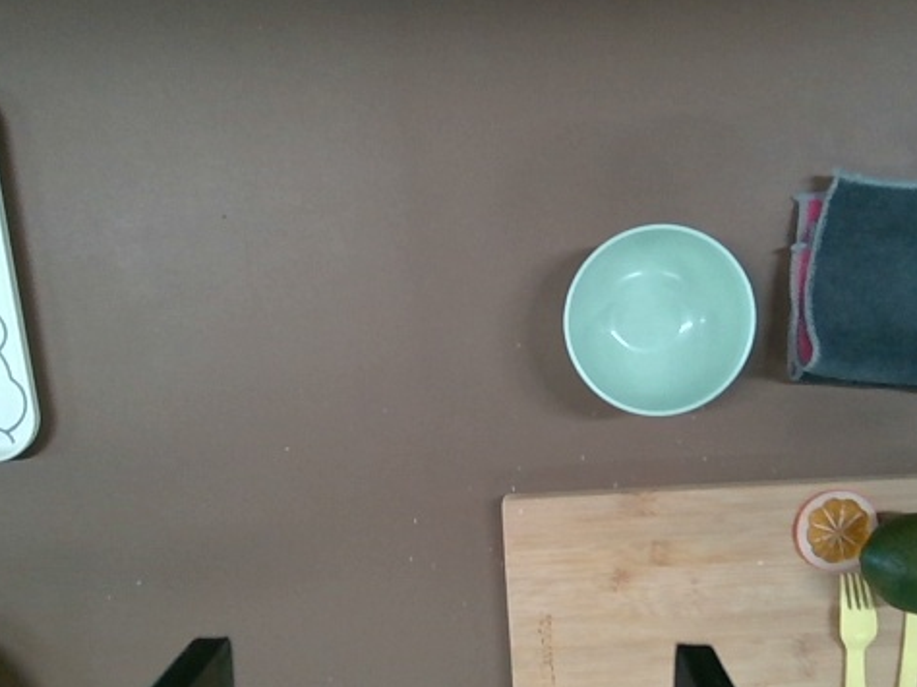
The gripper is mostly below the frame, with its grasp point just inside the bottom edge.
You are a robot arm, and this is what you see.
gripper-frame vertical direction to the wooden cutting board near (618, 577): Down.
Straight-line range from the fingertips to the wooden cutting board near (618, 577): 38.9 centimeters.
